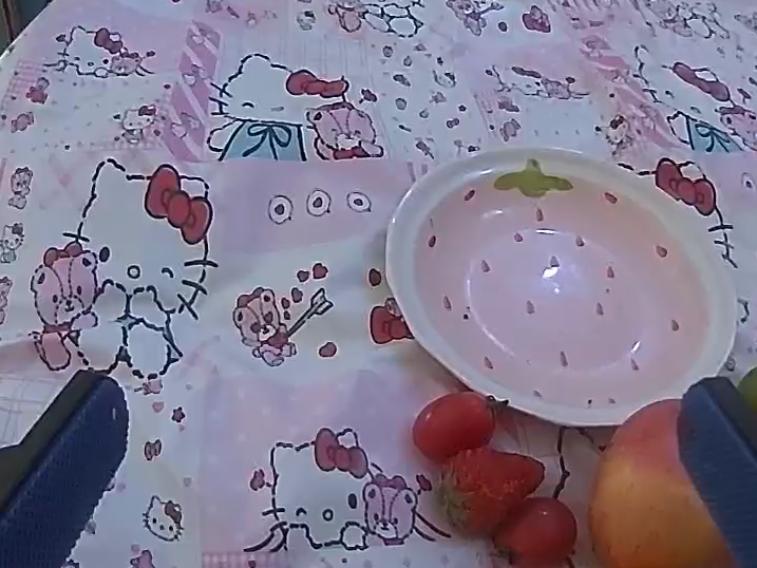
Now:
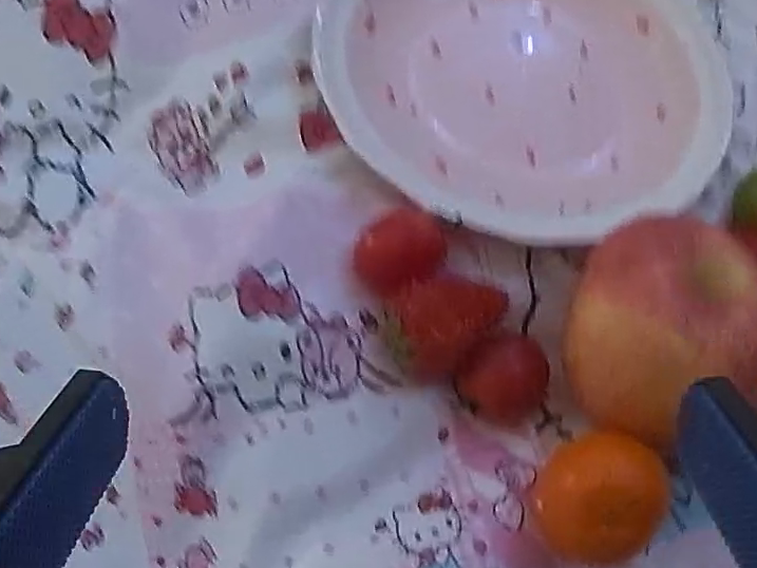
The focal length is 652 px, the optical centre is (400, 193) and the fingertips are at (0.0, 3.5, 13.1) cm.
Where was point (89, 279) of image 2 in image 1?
[179, 421]
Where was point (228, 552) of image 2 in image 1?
out of view
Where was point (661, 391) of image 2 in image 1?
[675, 537]
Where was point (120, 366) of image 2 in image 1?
[202, 498]
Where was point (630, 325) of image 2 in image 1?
[649, 484]
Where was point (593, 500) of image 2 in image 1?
out of view
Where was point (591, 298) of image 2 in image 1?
[615, 465]
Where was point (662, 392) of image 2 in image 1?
[676, 538]
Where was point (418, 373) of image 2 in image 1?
[466, 527]
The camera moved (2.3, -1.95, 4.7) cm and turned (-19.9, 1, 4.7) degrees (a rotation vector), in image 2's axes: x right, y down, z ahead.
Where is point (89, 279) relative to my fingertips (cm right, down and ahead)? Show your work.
Same point in image 1: (179, 421)
Lens distortion: too large to triangulate
Depth ≈ 22.2 cm
Right of the camera ≈ -11.6 cm
Down from the camera ≈ 3.2 cm
Offset = (right, down, depth) - fingertips = (-11.6, 3.2, 22.2) - (0.0, 3.5, 13.1) = (-11.6, -0.3, 9.1) cm
Between the fingers? no
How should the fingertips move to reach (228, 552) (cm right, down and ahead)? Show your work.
Same point in image 1: out of view, so can't triangulate
Depth ≈ 18.9 cm
Right of the camera ≈ -5.7 cm
Down from the camera ≈ 12.0 cm
Offset = (right, down, depth) - fingertips = (-5.7, 12.0, 18.9) - (0.0, 3.5, 13.1) = (-5.7, 8.5, 5.8) cm
Between the fingers? no
